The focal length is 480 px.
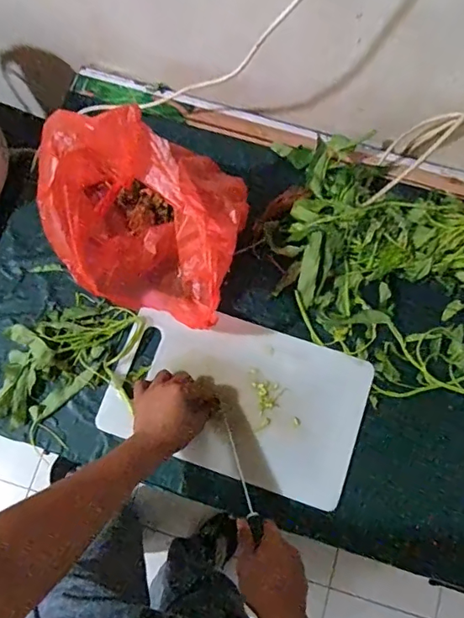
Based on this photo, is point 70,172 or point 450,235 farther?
point 450,235

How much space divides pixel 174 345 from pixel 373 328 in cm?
30.6

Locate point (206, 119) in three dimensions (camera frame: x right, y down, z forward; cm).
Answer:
(-4.6, -32.1, 86.5)

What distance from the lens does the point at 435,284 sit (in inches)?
31.07

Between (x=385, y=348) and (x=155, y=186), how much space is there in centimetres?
41.1

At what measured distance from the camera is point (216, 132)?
2.835 ft

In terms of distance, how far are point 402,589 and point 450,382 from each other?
0.889 m

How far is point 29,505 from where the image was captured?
1.418ft

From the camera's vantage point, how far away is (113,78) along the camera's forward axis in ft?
2.949

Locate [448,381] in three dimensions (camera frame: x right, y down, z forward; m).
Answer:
(0.325, 0.112, 0.737)

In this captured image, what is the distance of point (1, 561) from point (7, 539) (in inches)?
0.76

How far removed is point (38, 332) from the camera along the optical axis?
0.689 m

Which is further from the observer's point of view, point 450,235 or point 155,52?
point 155,52

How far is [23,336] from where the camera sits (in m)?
0.696

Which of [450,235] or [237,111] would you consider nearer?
[450,235]

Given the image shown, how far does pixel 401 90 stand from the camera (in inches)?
30.66

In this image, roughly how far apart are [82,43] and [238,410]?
0.684 metres

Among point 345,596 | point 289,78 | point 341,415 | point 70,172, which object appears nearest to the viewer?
point 70,172

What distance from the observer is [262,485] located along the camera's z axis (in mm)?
663

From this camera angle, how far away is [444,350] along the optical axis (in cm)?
75.0

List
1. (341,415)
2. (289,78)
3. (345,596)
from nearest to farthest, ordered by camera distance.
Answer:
(341,415)
(289,78)
(345,596)

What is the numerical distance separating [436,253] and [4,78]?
0.862 m

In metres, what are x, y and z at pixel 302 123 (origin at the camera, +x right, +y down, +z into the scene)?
(0.114, -0.302, 0.838)
